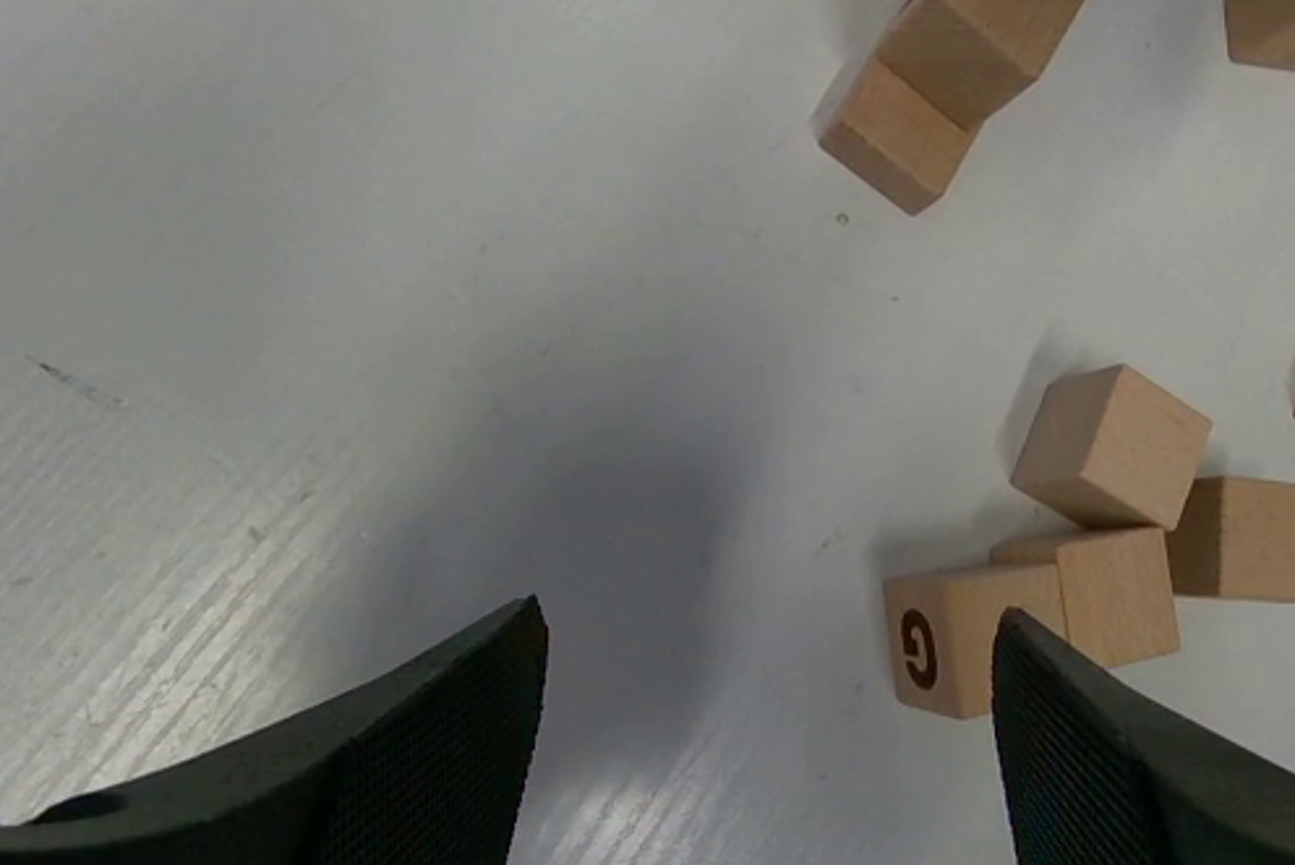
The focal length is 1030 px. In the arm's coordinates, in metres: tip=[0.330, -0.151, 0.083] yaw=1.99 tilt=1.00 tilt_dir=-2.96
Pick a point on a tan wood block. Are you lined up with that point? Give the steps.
Tan wood block: at (1244, 539)
Spot straight below the gripper: (657, 614)
Error right in the picture ~ 0.137 m
Error up in the picture ~ 0.019 m
Picture right, in the arm's axes = (cos(yaw), sin(yaw)) = (cos(1.99), sin(1.99)) = (-0.407, 0.913)
Picture up, in the arm's axes = (-sin(yaw), cos(yaw)) = (-0.913, -0.407)
Move = error right * picture right + error up * picture up = 0.137 * (-0.407, 0.913) + 0.019 * (-0.913, -0.407) = (-0.073, 0.117) m
Target = tip + move = (0.330, -0.151) + (-0.073, 0.117) = (0.257, -0.034) m
Distance to move = sqrt((-0.073)**2 + 0.117**2) = 0.138 m
Lined up (within 0.02 m)? 0.138 >= 0.02, so no
